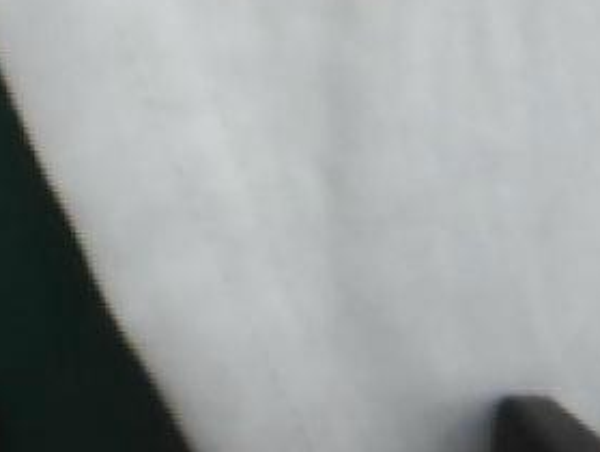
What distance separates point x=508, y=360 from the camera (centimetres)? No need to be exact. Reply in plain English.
In this image, the depth of point x=508, y=360 is roughly 12 centimetres.
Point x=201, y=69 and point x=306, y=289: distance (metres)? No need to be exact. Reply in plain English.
The distance of point x=201, y=69 from point x=306, y=289 is about 0.03 metres.
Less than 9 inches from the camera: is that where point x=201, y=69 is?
yes
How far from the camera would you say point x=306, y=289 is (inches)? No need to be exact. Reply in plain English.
Point x=306, y=289 has a depth from the camera of 4 inches.
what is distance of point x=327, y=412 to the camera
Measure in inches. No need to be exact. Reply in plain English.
The camera is separated from point x=327, y=412 by 5 inches.
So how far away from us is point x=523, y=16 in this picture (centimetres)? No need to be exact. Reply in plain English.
In this image, the depth of point x=523, y=16 is roughly 11 centimetres.
